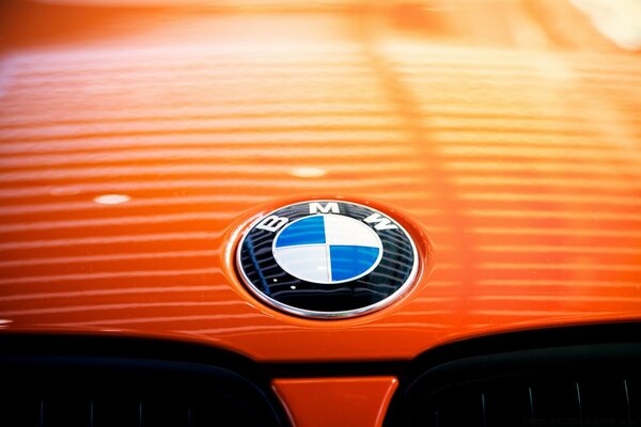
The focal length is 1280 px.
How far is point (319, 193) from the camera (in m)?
0.608
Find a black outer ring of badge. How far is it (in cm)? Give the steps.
Position in the image: (326, 294)
Edges: (236, 266), (416, 272)
Size in the image = sqrt((416 - 236)^2 + (272 - 266)^2) = 180 px
Actual size ≈ 8.0 cm
Depth = focal length * actual size / size in the image = 1280 * 8.0 / 180 = 56.9 cm
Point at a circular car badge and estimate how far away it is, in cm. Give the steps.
Position in the image: (326, 258)
Edges: (238, 256), (416, 261)
Size in the image = sqrt((416 - 238)^2 + (261 - 256)^2) = 178 px
Actual size ≈ 8.0 cm
Depth = focal length * actual size / size in the image = 1280 * 8.0 / 178 = 57.5 cm
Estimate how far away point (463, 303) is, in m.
0.570
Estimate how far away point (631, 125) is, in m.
0.672
